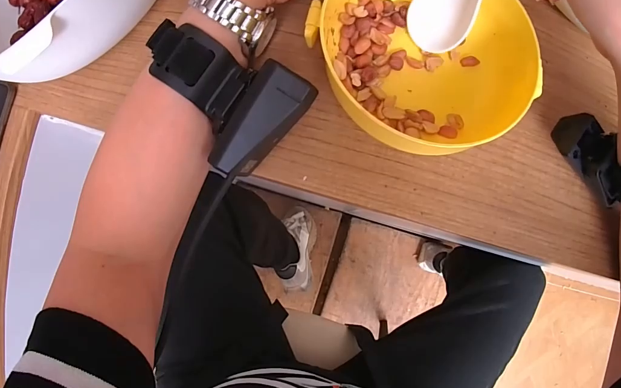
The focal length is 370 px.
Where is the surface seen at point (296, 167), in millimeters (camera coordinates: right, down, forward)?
(-9, -17, 236)

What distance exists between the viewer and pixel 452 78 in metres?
0.228

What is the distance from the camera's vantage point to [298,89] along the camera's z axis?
7.77 inches

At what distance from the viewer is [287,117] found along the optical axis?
7.91 inches

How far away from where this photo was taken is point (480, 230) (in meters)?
0.228

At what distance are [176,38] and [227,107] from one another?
4.9 cm

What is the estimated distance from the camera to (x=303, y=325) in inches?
21.11

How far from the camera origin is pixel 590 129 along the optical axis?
18.1 cm

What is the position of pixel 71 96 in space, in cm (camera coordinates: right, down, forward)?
(-19.4, -7.8, 25.1)

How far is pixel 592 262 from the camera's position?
222mm

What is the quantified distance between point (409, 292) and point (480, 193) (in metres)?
0.791

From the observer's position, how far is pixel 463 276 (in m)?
0.632

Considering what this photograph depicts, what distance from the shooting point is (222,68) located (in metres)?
0.194

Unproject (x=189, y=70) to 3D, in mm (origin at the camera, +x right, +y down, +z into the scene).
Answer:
(-63, -65, 182)
